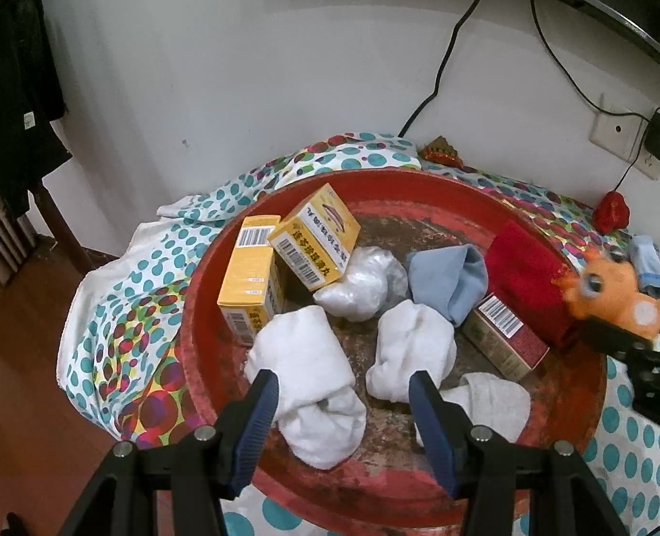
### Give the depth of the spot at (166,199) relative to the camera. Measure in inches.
27.3 inches.

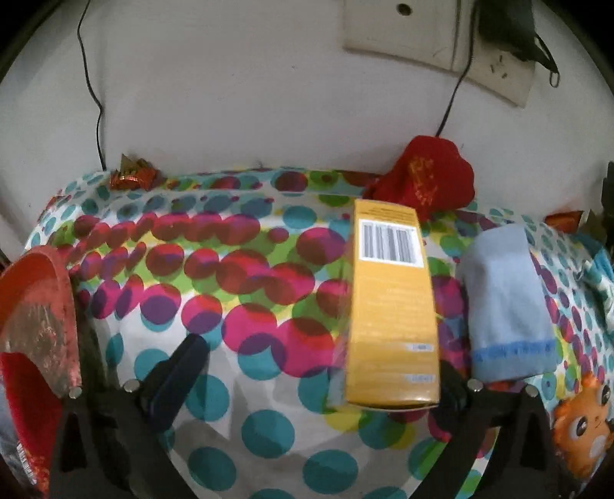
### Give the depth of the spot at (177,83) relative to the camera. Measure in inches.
5.4 inches.

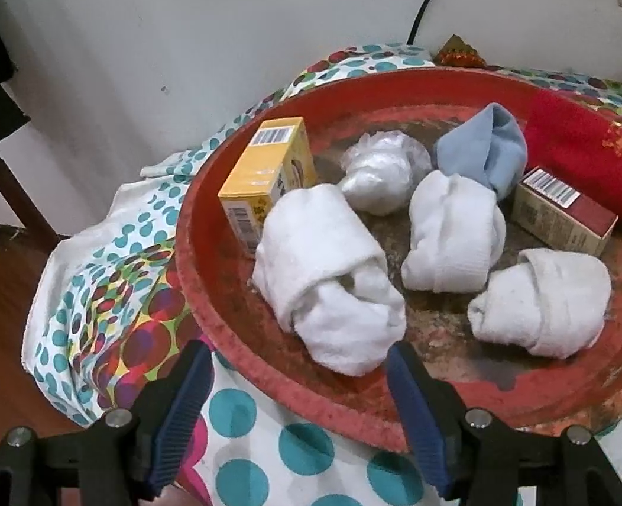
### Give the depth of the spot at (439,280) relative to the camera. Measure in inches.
6.1 inches.

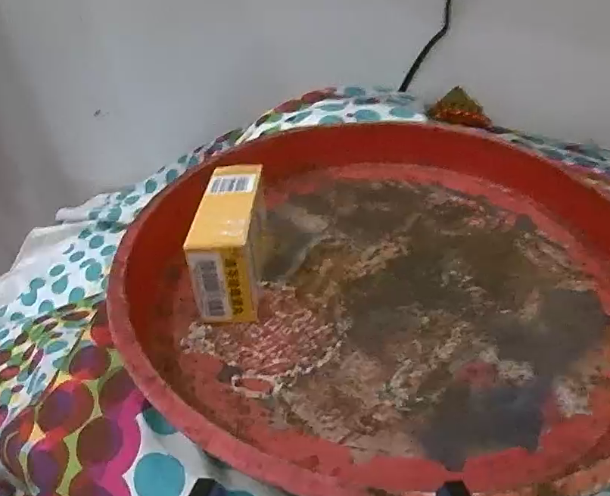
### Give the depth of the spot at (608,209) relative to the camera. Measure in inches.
10.9 inches.

